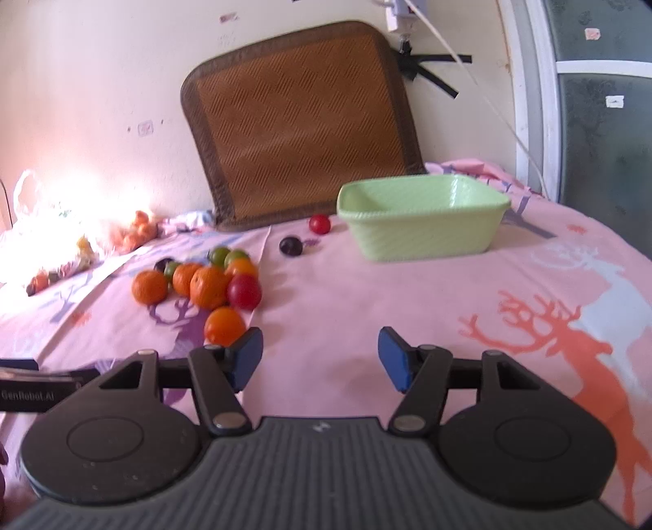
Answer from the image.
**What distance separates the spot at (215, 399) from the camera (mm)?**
Approximately 63 millimeters.

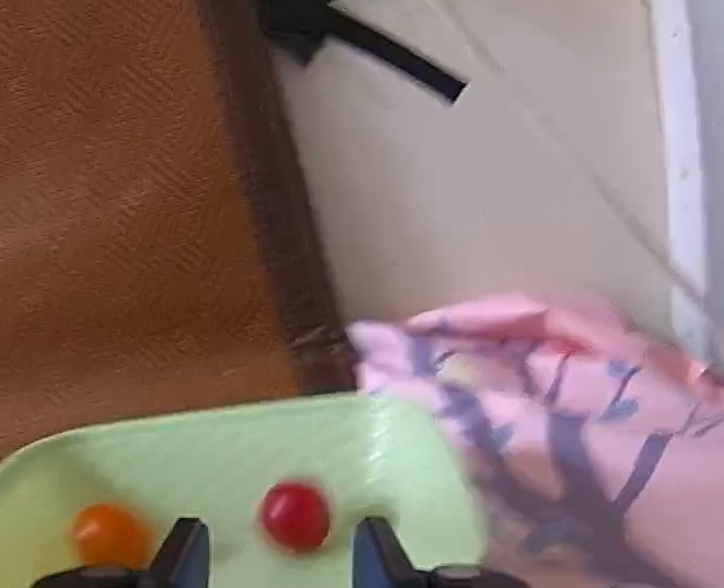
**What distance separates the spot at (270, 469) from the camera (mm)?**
Approximately 326 millimeters.

